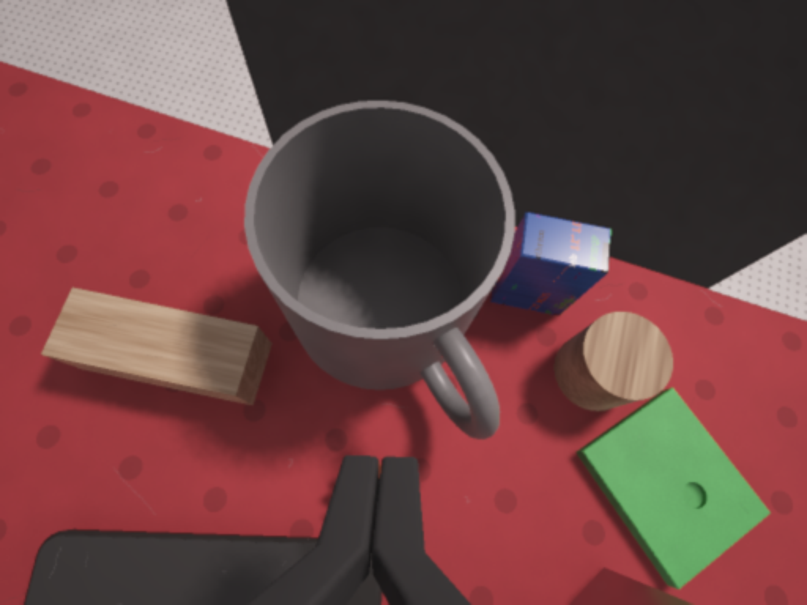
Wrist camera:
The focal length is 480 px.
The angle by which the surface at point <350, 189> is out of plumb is 0 deg.
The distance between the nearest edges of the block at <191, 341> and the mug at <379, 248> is 0.5 inches.
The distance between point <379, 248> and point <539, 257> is 3.5 inches.
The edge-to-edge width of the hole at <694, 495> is 0.4 inches.
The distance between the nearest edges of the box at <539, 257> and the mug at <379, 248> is 0.5 inches.
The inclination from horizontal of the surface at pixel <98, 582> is 0 deg.
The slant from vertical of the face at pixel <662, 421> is 90 deg.
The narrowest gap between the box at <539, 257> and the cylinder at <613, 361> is 0.5 inches.
